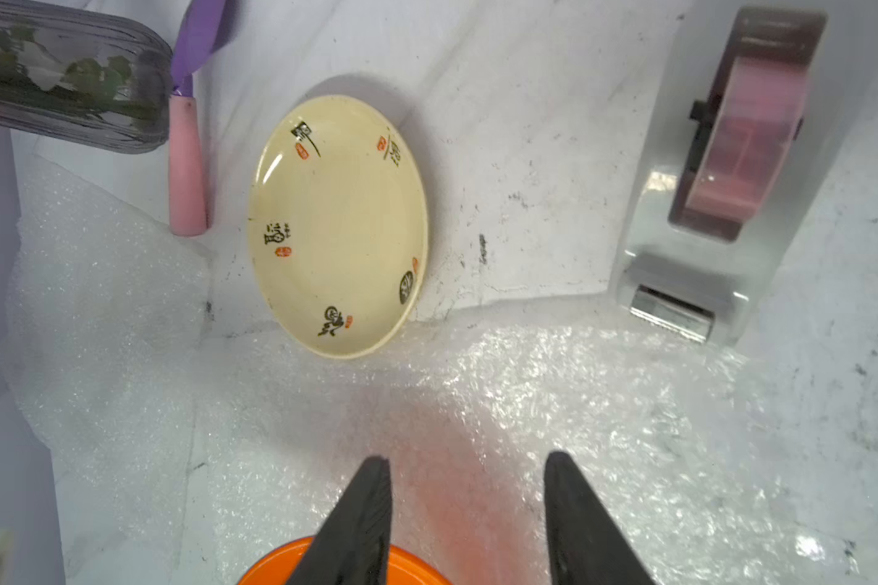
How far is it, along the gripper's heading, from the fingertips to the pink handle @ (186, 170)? 25 centimeters
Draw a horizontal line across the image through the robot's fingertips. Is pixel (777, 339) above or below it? above
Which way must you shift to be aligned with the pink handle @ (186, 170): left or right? left
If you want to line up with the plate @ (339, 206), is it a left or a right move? left
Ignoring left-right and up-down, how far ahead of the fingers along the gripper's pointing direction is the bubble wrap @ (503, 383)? 11 centimeters
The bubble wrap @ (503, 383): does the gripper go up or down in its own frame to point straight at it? down
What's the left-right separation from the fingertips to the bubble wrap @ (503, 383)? right 2 centimeters
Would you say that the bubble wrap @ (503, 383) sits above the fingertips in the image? yes
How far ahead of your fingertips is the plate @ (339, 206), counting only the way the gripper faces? 19 centimeters
